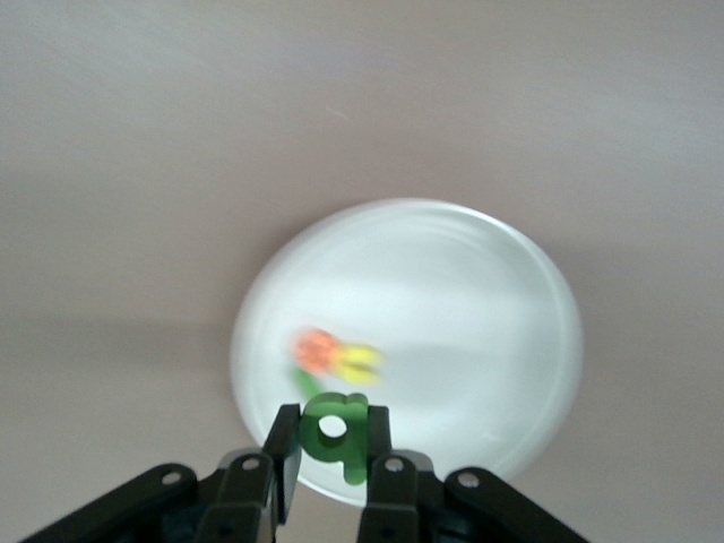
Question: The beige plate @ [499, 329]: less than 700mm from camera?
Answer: yes

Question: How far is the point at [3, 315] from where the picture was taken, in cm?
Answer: roughly 24.9cm

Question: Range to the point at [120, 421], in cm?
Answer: roughly 27.4cm

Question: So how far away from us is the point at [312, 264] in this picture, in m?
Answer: roughly 0.247m

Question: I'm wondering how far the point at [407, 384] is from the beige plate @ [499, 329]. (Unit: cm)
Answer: roughly 6.8cm

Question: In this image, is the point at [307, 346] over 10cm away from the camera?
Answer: yes

